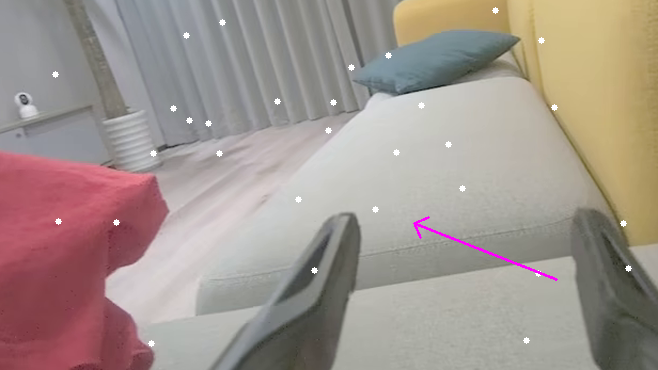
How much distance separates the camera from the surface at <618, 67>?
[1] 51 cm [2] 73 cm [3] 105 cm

1

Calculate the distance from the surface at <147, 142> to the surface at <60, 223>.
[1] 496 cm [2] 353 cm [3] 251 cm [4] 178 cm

2

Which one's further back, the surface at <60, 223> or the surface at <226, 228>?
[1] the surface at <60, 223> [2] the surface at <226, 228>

2

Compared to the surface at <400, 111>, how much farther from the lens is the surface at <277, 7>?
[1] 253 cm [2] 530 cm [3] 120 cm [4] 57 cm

1

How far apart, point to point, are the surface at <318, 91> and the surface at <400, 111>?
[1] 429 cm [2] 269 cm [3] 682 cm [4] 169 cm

2

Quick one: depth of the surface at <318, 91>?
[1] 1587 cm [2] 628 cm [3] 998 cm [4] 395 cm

4

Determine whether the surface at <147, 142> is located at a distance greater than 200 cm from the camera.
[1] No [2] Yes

2

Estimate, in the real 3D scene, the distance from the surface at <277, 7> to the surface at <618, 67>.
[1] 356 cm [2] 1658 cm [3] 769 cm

1

